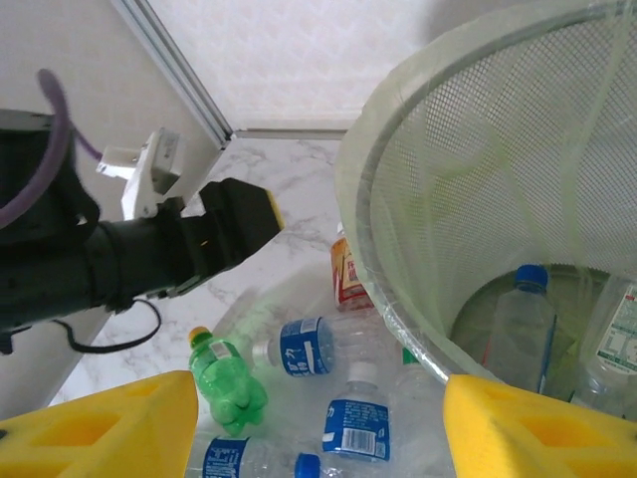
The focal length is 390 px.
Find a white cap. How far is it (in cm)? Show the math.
Position in the image: (361, 370)
Endpoints: (349, 370), (377, 374)
Size in pixels = √((377 − 349)² + (374 − 370)²) = 28 px
Real size ≈ 2.9 cm
Distance from the camera = focal length × real size / size in pixels = 390 × 2.9 / 28 = 40.4 cm
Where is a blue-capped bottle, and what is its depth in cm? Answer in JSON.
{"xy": [521, 341], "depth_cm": 37.9}
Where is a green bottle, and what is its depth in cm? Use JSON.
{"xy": [235, 395], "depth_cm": 43.0}
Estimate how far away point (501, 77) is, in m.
0.26
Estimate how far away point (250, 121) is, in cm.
83.5
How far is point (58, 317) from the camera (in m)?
0.24
